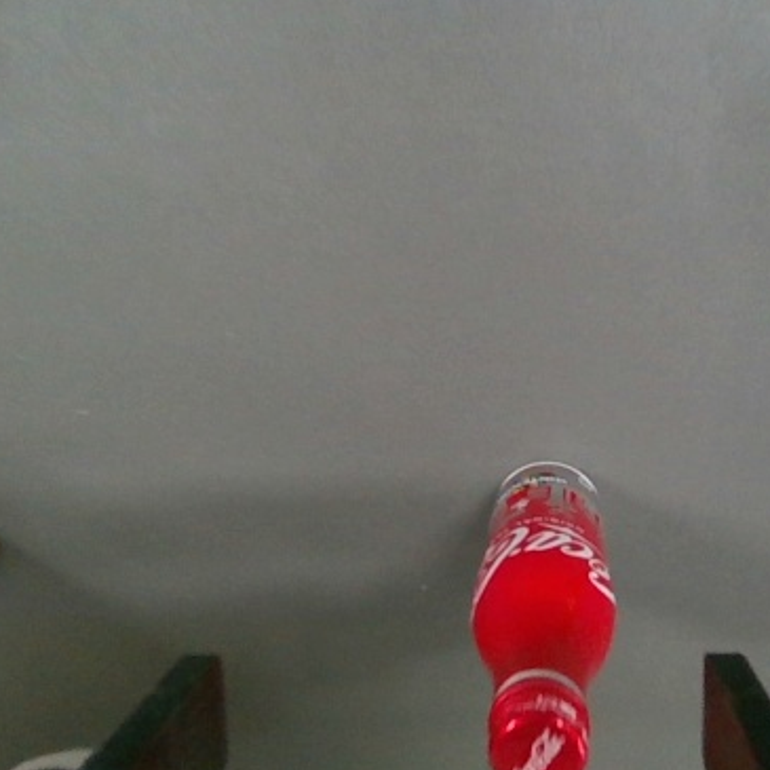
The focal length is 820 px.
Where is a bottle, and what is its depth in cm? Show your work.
Position in the image: (545, 606)
Opposite edges: (470, 617), (611, 642)
Size in pixels = sqrt((611 - 470)**2 + (642 - 617)**2) = 143 px
Physical size ~ 4.4 cm
Depth = focal length * physical size / size in pixels = 820 * 4.4 / 143 = 25.2 cm
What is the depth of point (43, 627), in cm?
40.7
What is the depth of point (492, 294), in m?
0.369
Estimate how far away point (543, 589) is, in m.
0.243
